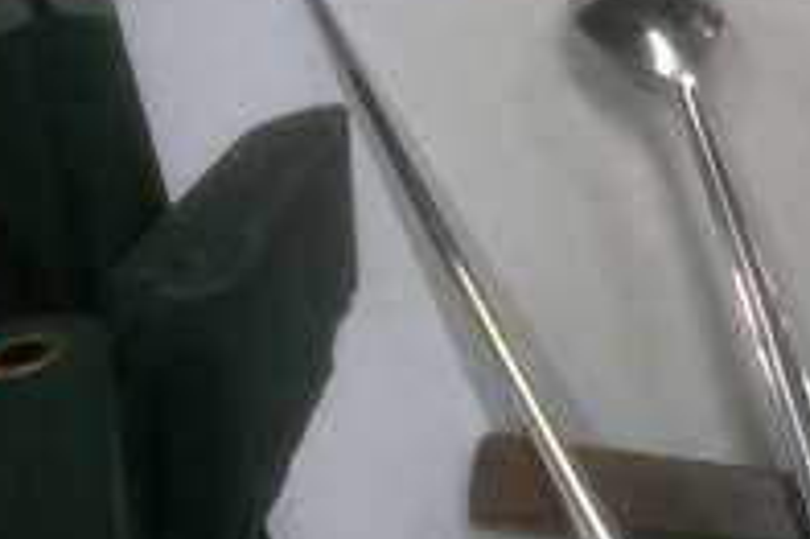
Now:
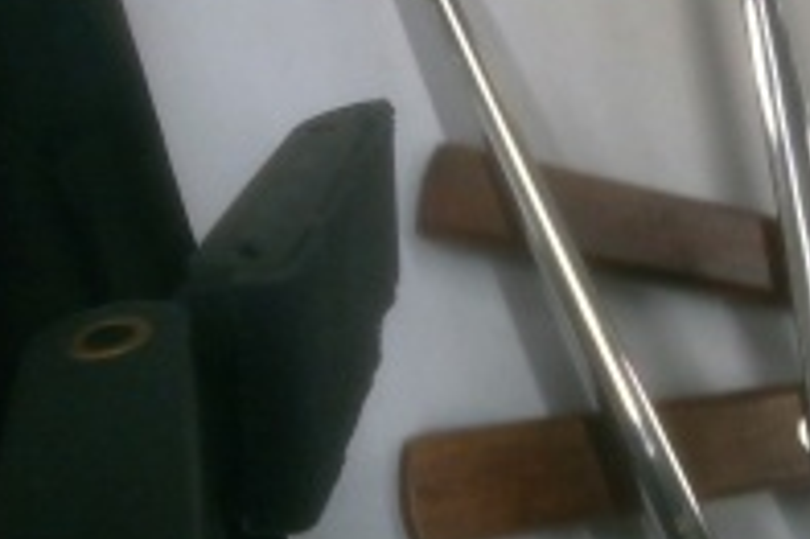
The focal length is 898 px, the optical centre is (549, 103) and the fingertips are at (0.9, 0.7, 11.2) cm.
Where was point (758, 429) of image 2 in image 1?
out of view
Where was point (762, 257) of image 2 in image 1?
[786, 513]
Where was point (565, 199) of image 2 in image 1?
[597, 475]
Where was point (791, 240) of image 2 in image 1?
[807, 494]
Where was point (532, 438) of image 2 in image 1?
out of view
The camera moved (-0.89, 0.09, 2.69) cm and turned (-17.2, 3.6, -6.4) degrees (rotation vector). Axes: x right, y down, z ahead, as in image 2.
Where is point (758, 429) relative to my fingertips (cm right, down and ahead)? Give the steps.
In image 1: out of view, so can't triangulate
Estimated depth ≈ 13.2 cm
Right of the camera = (x - centre x) * depth / focal length = (758 - 549) * 13.2 / 898 = 3.1 cm
Down from the camera = (y - centre y) * depth / focal length = (429 - 103) * 13.2 / 898 = 4.8 cm
From the fingertips = (right, down, depth) - fingertips = (3.1, 4.8, 13.2) - (0.9, 0.7, 11.2) = (2.2, 4.1, 2.0) cm
Would the fingertips close on that exact spot? no
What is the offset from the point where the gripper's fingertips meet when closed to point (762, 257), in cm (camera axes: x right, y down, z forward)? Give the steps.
In image 1: (786, 513)
Lens distortion: small
Corrected for the turn = (786, 513) rotated by (17.2, -3.6, 6.4) degrees = (681, 234)
Shift in x = 681 - 762 = -81 px
Pixels from centre = 681 - 549 = 132 px
Depth = (focal length * move right - pixels from centre * move ahead) / shift = (898 * (-0.89) - 132 * 2.69) / (-81) = (-799.22 - 355.08) / (-81) = -1154.3 / (-81) = 14.3 cm
Right of the camera = (x - centre x) * depth / focal length = (762 - 549) * 14.3 / 898 = 3.4 cm
Down from the camera = (y - centre y) * depth / focal length = (257 - 103) * 14.3 / 898 = 2.5 cm
From the fingertips = (right, down, depth) - fingertips = (3.4, 2.5, 14.3) - (0.9, 0.7, 11.2) = (2.5, 1.8, 3.1) cm
Would the fingertips close on that exact spot? no
